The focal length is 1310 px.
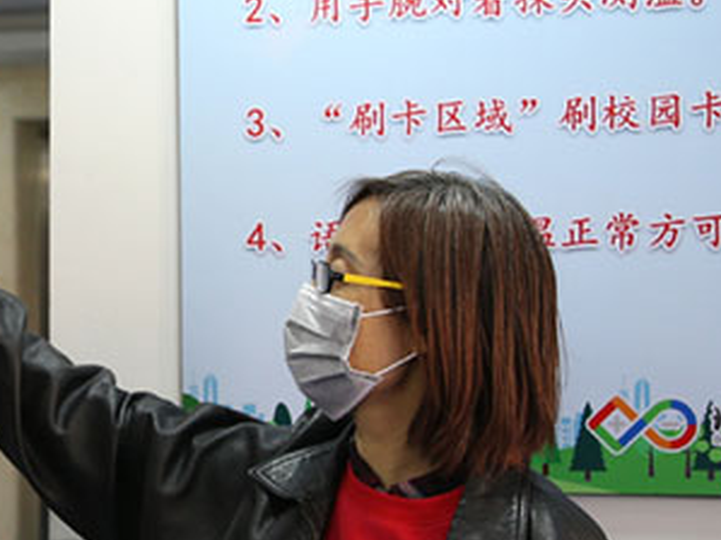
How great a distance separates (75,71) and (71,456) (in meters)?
0.75

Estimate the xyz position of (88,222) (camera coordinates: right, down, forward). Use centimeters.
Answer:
(-48, -8, 225)

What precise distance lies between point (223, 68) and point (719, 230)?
839 mm

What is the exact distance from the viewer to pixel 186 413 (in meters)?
1.93

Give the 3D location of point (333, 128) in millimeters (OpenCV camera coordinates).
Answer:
(-47, -237, 2212)

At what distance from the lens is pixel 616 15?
7.20ft

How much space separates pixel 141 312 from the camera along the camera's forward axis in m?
2.24

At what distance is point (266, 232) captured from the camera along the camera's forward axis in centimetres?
222

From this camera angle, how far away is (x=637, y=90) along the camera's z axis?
7.20 ft

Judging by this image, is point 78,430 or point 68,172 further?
point 68,172

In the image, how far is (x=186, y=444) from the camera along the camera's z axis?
1859mm

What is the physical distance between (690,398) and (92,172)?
3.44 ft

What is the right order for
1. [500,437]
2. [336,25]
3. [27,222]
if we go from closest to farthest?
1. [500,437]
2. [336,25]
3. [27,222]

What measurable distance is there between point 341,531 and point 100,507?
0.37m

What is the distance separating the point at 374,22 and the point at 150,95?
1.31ft

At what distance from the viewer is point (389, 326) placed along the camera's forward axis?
5.56ft

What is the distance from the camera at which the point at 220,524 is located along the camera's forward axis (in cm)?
180

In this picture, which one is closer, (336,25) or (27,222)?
(336,25)

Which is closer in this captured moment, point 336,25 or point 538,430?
point 538,430

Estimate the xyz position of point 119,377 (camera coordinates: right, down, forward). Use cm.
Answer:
(-42, 19, 224)

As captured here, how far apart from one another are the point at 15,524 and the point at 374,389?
17.1ft

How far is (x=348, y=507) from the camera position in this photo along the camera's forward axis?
5.63ft

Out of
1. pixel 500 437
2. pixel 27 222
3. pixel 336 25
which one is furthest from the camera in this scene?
pixel 27 222
